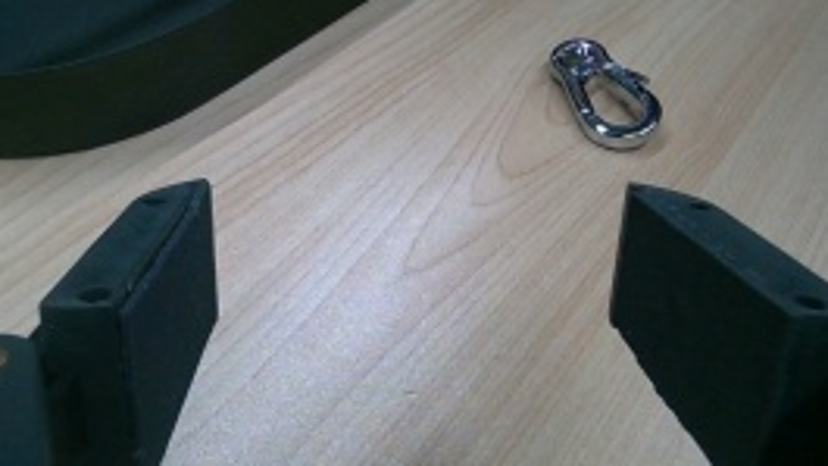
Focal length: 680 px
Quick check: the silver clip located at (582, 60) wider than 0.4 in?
yes
